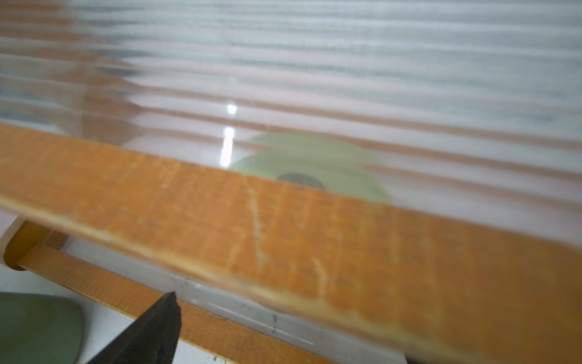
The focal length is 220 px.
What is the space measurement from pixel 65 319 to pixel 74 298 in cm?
2.8

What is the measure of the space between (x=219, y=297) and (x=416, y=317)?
0.593 ft

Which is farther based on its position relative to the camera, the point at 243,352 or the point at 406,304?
the point at 243,352

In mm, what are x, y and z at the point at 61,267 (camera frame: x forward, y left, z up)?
(186, 193, -67)

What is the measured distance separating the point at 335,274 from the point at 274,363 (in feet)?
0.466

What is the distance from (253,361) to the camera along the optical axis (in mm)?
143

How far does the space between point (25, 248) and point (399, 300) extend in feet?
0.977

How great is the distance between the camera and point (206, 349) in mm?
149

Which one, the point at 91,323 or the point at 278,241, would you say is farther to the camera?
the point at 91,323

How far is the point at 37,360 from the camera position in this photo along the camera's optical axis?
15.2 centimetres

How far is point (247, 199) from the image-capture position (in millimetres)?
42

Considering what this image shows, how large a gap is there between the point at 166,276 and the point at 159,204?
0.186m

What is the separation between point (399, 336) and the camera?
0.100 feet

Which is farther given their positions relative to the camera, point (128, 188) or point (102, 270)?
point (102, 270)

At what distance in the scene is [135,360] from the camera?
0.071 m

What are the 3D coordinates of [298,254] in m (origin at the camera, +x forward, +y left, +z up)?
(0.036, -0.001, -0.011)

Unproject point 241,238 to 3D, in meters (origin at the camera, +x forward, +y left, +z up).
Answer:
(0.038, 0.009, -0.009)

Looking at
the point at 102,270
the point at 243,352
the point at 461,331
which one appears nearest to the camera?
the point at 461,331

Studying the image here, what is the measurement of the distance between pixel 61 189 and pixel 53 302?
20.9 cm

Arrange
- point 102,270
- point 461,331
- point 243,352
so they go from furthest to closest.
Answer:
point 102,270 > point 243,352 > point 461,331

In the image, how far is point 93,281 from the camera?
0.178 metres

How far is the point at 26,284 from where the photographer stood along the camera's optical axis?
20.7cm

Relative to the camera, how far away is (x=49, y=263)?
187mm
